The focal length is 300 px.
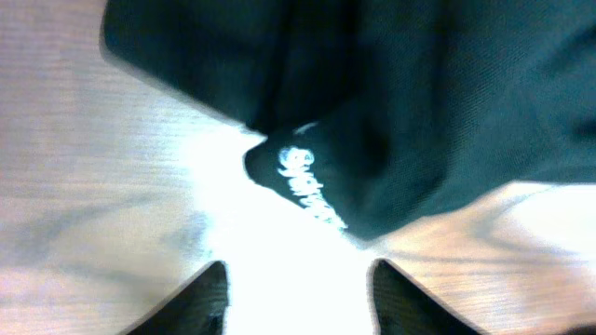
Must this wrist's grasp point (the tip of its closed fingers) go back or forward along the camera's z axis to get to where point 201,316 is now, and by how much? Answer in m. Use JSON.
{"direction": "back", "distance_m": 0.023}

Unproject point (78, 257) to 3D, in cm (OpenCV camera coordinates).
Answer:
(-13.1, 5.3, 17.7)

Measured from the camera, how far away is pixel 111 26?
0.409 ft

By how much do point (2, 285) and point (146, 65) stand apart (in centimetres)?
16.2

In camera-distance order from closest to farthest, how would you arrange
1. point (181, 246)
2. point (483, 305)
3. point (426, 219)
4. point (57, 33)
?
point (57, 33) → point (181, 246) → point (426, 219) → point (483, 305)

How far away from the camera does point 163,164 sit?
0.16 metres

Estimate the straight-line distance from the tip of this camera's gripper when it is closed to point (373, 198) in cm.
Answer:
7.5

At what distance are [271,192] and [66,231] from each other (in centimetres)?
11.6

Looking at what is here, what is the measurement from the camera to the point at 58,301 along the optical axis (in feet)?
0.62

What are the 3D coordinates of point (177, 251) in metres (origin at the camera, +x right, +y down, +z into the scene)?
(-0.077, 0.052, 0.187)

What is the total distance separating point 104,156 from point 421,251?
21.4 cm

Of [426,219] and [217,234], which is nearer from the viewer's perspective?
[217,234]

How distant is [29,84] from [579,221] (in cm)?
37.0

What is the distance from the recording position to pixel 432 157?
5.69 inches

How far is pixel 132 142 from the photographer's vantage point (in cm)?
15.1

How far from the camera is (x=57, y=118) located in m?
0.14

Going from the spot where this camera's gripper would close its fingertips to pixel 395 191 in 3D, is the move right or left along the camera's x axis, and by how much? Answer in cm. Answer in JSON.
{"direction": "right", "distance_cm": 4.9}

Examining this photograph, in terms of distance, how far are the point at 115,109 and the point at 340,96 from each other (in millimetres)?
108

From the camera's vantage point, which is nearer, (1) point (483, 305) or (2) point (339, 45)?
(2) point (339, 45)

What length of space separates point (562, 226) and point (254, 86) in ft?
0.87

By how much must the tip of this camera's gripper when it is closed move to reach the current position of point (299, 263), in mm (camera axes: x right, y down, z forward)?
(0, 32, 114)

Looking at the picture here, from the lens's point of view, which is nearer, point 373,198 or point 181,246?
point 373,198

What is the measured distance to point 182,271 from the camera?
195mm

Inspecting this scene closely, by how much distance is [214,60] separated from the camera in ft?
0.45

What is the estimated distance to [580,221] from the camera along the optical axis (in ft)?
0.79

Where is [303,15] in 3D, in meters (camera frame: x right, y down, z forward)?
(0.001, -0.068, 0.135)

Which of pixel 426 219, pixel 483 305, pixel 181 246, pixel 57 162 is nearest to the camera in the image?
pixel 57 162
